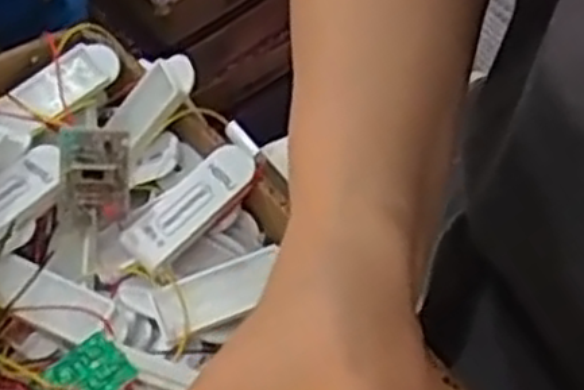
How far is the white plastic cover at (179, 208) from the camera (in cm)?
36.0
